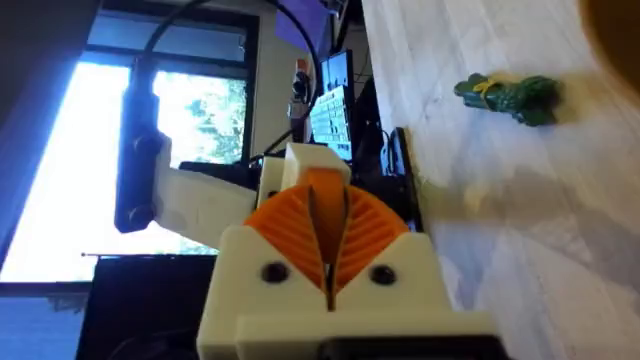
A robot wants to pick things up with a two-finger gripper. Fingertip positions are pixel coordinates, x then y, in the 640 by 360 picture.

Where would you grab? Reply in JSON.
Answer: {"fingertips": [[497, 126], [513, 67]]}

